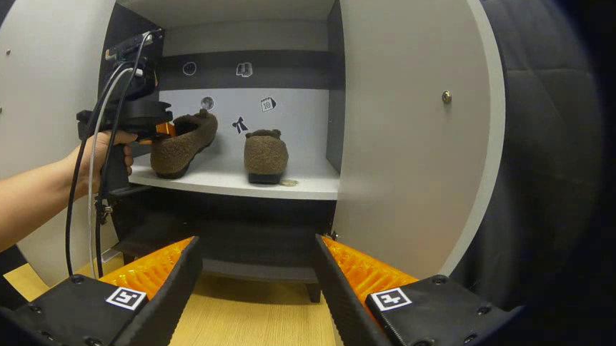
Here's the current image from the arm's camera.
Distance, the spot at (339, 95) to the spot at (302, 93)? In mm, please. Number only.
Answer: 145
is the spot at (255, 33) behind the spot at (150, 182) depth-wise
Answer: Yes.
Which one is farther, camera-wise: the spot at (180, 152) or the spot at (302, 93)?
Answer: spot at (302, 93)
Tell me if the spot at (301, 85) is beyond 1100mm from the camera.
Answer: No.
